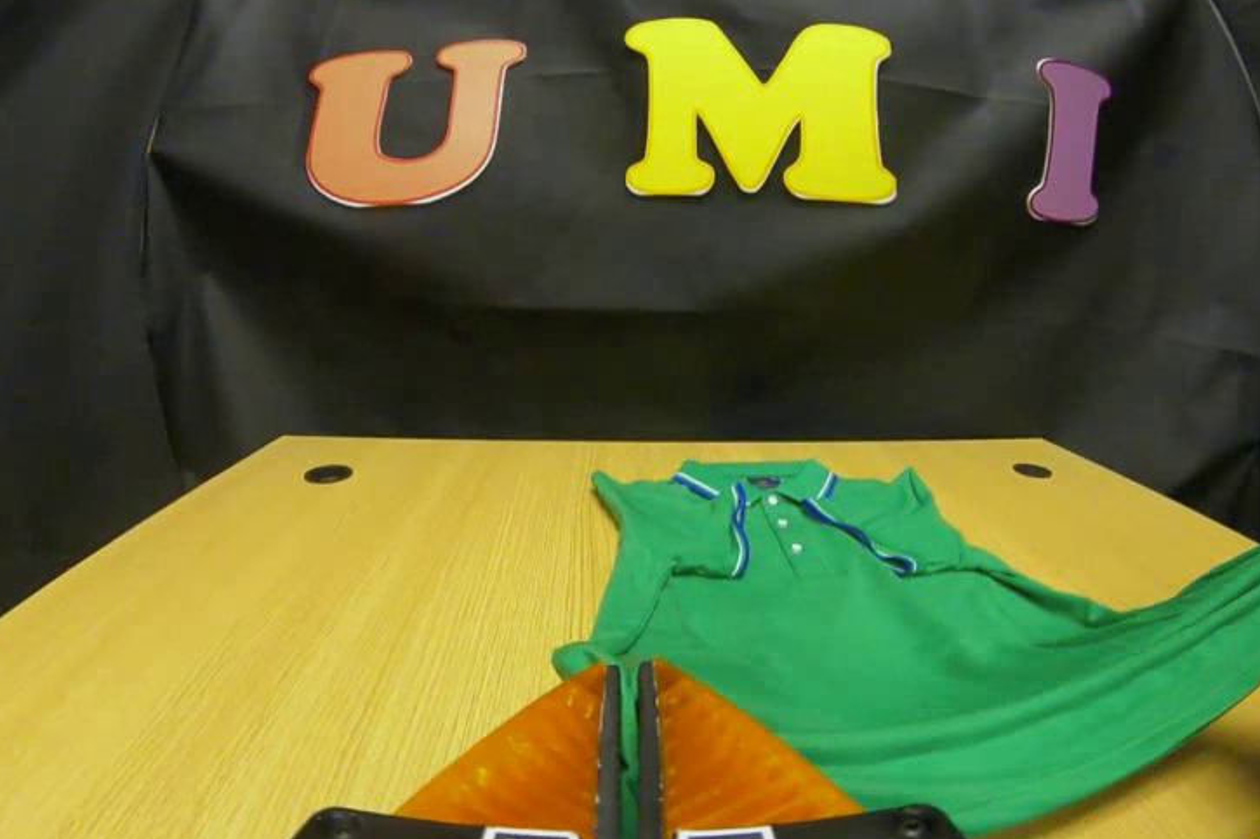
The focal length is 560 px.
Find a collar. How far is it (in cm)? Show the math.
Position in the image: (807, 476)
Opposite edges: (675, 482), (836, 482)
Size in pixels = 836 - 675 = 161 px
True size: about 16.4 cm
Depth = focal length * true size / size in pixels = 560 * 16.4 / 161 = 57.0 cm
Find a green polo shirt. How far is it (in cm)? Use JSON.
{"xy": [977, 693], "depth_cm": 23.3}
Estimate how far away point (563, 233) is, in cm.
62.5
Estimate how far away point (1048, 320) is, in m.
0.64
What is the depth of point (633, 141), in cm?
59.1
